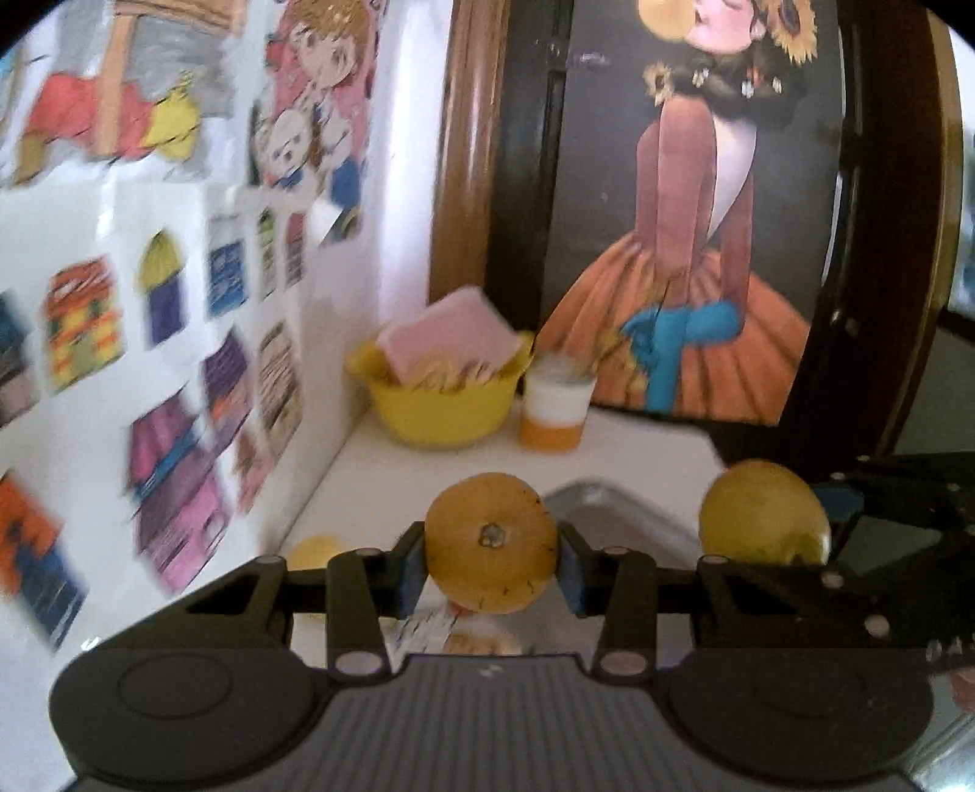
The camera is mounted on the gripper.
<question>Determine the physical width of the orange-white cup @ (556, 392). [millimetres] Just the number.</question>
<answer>77</answer>
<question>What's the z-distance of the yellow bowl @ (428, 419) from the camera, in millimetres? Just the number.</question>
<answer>476</answer>
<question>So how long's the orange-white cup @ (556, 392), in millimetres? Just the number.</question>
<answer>108</answer>
